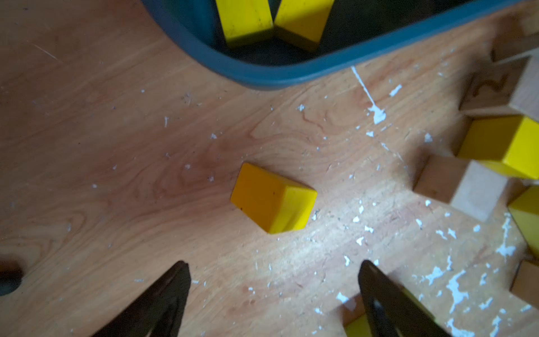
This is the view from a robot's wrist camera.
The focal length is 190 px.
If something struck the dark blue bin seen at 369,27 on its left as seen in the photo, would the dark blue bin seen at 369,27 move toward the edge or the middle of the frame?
The edge

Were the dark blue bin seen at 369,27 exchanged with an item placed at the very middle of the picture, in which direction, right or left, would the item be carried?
Right

